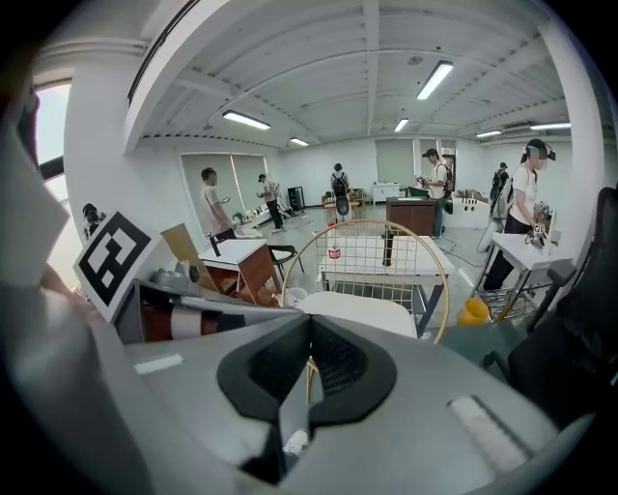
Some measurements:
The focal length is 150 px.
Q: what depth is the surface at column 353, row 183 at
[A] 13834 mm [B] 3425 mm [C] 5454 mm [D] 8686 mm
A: [C]
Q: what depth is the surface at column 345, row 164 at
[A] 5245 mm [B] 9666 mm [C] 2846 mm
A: [A]
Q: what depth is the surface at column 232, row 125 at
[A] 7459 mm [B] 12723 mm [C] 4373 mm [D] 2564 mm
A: [D]
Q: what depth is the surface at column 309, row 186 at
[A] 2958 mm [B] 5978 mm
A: [B]
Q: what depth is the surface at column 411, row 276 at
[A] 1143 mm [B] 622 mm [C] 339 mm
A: [B]
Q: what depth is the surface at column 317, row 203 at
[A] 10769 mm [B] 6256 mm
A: [B]
